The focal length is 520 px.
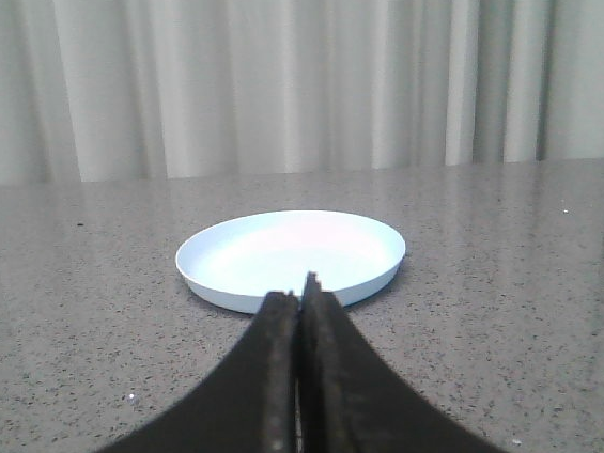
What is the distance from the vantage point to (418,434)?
0.067 metres

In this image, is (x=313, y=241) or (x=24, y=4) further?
(x=24, y=4)

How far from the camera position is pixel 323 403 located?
8.1 centimetres

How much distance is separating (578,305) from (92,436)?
0.304 m

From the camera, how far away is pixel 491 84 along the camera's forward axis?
2.428ft

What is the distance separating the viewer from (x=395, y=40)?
700 mm

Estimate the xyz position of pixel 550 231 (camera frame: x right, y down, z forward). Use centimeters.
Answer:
(22.8, 0.4, 48.6)

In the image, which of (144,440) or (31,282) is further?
(31,282)

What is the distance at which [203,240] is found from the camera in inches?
18.23

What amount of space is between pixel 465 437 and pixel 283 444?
23 millimetres

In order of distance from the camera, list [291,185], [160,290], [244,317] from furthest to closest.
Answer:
[291,185] > [160,290] > [244,317]

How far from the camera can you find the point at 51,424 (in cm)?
26.5

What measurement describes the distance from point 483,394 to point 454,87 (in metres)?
0.547

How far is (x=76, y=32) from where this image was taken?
0.691 metres

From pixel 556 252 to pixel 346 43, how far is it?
412 mm

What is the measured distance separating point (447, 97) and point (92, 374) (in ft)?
1.983

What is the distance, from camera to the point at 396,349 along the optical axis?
1.029 ft

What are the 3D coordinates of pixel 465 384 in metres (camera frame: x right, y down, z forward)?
(0.086, 0.083, 0.280)

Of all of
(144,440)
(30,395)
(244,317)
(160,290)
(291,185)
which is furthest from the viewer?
(291,185)

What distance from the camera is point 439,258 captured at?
1.448ft

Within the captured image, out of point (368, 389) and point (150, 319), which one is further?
point (150, 319)

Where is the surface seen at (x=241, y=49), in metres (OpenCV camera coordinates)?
(-0.083, -0.241, 0.708)

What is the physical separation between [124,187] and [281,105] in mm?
246
